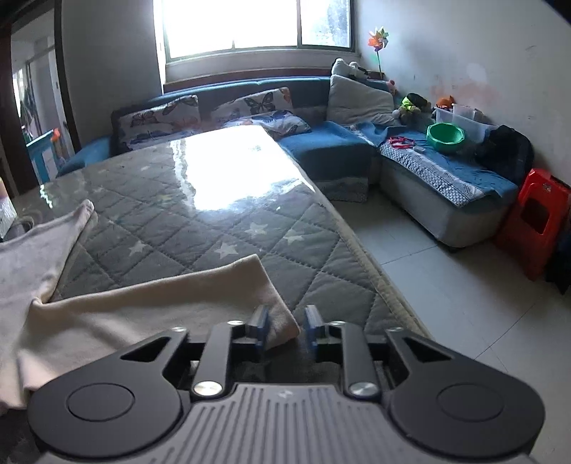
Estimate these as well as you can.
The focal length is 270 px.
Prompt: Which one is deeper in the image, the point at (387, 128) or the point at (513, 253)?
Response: the point at (387, 128)

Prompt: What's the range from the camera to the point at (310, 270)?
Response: 20.9 cm

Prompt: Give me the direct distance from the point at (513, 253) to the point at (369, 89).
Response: 160.8 cm

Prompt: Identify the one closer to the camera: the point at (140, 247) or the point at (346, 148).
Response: the point at (140, 247)

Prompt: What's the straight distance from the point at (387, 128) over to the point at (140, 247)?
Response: 174.9 cm

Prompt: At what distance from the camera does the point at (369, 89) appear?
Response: 177.4 cm

